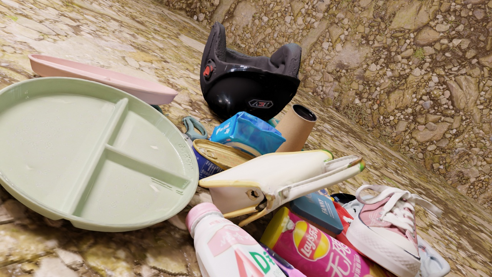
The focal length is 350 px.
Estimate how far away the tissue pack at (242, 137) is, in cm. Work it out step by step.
Edge pixels: (216, 126), (278, 148)
Physical size ≈ 11.7 cm
Apparent size = sqrt((278 - 216)^2 + (148 - 126)^2) = 66 px
Depth = focal length * physical size / apparent size = 350 * 11.7 / 66 = 62.0 cm
